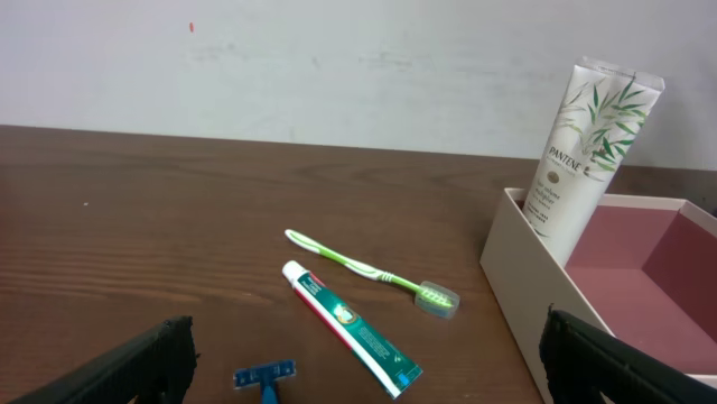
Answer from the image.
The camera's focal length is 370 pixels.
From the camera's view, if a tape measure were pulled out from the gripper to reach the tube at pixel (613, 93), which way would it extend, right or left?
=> Right
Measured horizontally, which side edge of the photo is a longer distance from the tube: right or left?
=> Left
